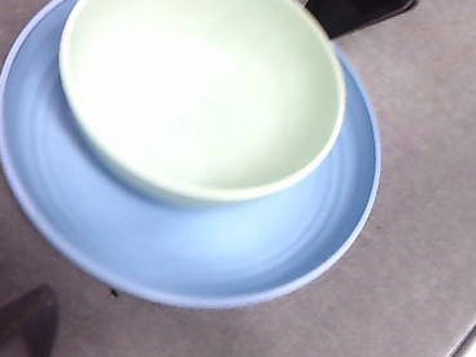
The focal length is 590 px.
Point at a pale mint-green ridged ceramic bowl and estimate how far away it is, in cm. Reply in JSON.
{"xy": [204, 79], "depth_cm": 34.4}
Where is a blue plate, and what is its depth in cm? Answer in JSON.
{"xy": [247, 253], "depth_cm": 31.4}
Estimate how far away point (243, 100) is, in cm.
34.4
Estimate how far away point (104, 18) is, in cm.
30.3
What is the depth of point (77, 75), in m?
0.292
